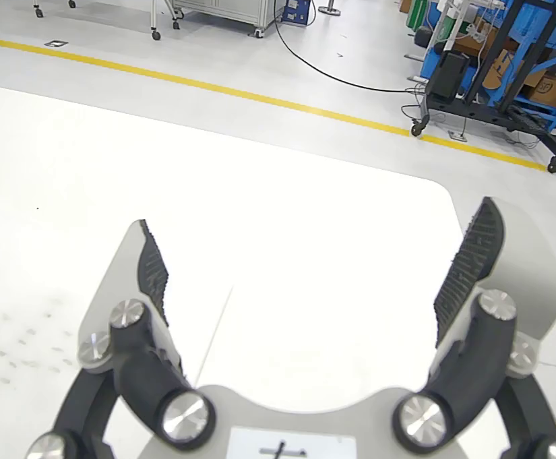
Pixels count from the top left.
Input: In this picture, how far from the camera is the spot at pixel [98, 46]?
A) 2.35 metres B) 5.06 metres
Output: A) 2.35 metres
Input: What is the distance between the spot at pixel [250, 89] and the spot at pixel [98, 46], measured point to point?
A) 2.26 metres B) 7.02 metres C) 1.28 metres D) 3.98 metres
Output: C) 1.28 metres
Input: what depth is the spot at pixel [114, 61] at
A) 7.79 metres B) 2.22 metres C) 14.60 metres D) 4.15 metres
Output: B) 2.22 metres
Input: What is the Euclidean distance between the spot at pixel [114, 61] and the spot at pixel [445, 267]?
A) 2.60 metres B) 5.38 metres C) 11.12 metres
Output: A) 2.60 metres
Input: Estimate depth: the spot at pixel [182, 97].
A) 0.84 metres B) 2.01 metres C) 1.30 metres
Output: B) 2.01 metres
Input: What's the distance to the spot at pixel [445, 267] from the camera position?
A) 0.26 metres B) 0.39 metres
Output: B) 0.39 metres
